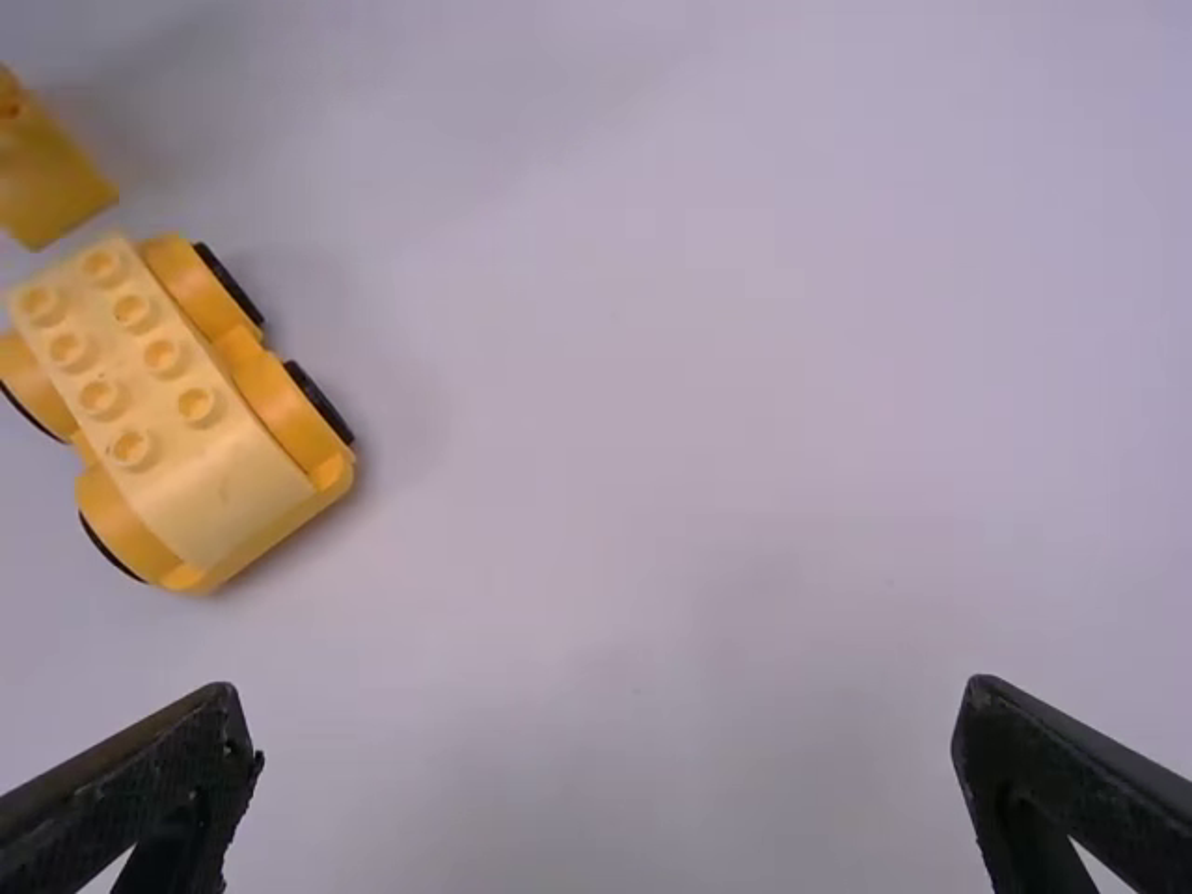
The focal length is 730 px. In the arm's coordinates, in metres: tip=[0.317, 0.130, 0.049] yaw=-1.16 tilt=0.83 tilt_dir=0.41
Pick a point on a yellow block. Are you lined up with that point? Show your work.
Yellow block: pixel (51, 187)
Going straight down, the gripper lands at: (603, 735)
Offset right in the picture ≈ -0.166 m
Offset up in the picture ≈ 0.153 m
Picture right, in the arm's axes = (cos(yaw), sin(yaw)) = (cos(-1.16), sin(-1.16)) = (0.399, -0.917)
Picture up, in the arm's axes = (-sin(yaw), cos(yaw)) = (0.917, 0.399)
Move = offset right · picture right + offset up · picture up = -0.166 · (0.399, -0.917) + 0.153 · (0.917, 0.399) = (0.074, 0.213) m
Goal = tip + move = (0.317, 0.130) + (0.074, 0.213) = (0.391, 0.343) m
Length of the move = √(0.074² + 0.213²) = 0.225 m
Lined up (within 0.02 m)? 0.225 ≥ 0.02, so no
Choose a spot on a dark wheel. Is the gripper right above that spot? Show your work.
Dark wheel: pixel (295, 371)
Going straight down, the gripper lands at: (603, 735)
Offset right in the picture ≈ -0.077 m
Offset up in the picture ≈ 0.084 m
Picture right, in the arm's axes = (cos(yaw), sin(yaw)) = (cos(-1.16), sin(-1.16)) = (0.399, -0.917)
Picture up, in the arm's axes = (-sin(yaw), cos(yaw)) = (0.917, 0.399)
Move = offset right · picture right + offset up · picture up = -0.077 · (0.399, -0.917) + 0.084 · (0.917, 0.399) = (0.046, 0.104) m
Goal = tip + move = (0.317, 0.130) + (0.046, 0.104) = (0.363, 0.234) m
Length of the move = √(0.046² + 0.104²) = 0.114 m
Lined up (within 0.02 m)? 0.114 ≥ 0.02, so no
